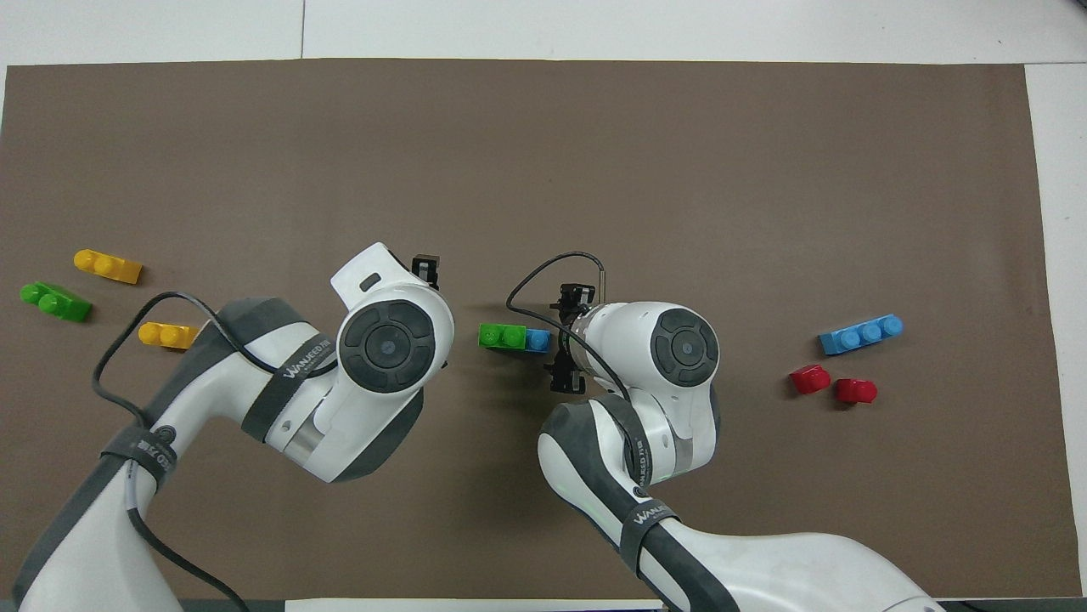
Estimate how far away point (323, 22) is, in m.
0.908
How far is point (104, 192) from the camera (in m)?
0.882
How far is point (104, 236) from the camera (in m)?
0.876
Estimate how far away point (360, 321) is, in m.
0.425
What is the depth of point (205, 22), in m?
0.916
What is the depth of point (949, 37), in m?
0.912
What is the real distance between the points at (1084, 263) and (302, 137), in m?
1.186
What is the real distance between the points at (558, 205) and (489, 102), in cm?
19.2
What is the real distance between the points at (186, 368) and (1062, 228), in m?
1.145
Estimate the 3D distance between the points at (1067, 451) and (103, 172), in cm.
147.8
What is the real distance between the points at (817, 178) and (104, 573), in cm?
92.9
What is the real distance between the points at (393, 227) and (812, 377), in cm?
63.7
